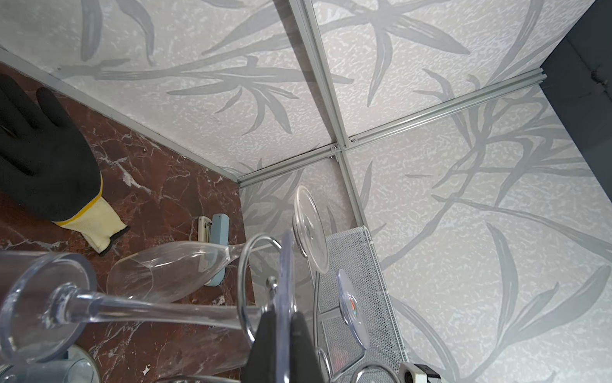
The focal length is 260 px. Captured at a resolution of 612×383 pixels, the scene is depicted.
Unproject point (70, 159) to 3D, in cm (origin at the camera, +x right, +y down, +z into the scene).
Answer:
(-31.9, -4.0, 32.3)

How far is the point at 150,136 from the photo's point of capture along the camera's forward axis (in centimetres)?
54.3

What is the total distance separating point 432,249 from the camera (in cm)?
77.6

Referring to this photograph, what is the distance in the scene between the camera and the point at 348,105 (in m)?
0.706

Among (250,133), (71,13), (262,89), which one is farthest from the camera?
(250,133)

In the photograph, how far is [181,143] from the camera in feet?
2.130

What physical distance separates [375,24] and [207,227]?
21.20 inches

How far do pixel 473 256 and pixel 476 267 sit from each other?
26mm

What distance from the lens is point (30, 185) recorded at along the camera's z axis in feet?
0.884

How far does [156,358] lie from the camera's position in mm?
421

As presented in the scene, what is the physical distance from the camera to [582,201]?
71.5cm

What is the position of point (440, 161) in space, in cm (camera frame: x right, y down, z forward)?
(39.9, -8.6, 81.5)

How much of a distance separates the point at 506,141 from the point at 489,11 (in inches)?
15.11

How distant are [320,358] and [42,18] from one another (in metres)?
0.817

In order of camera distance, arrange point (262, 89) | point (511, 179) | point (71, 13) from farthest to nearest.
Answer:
point (511, 179) → point (262, 89) → point (71, 13)

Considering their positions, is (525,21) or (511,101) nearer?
(525,21)

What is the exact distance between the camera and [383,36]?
512 millimetres

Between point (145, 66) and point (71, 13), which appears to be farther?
point (145, 66)

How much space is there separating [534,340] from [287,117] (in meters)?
0.783

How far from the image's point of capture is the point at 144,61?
15.95 inches

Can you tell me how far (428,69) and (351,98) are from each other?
18.9 cm

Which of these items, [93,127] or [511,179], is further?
[511,179]

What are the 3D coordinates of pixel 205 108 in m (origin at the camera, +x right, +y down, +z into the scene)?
(-0.227, -0.175, 0.557)
